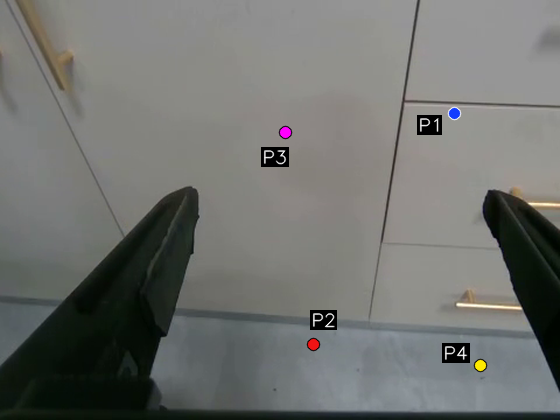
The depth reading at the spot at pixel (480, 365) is 0.69 m.
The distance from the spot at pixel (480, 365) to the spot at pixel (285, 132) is 0.60 m.
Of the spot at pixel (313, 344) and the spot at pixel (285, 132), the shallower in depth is the spot at pixel (285, 132).
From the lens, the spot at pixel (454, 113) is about 0.37 m away.
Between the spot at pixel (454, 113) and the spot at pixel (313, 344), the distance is 0.55 m.
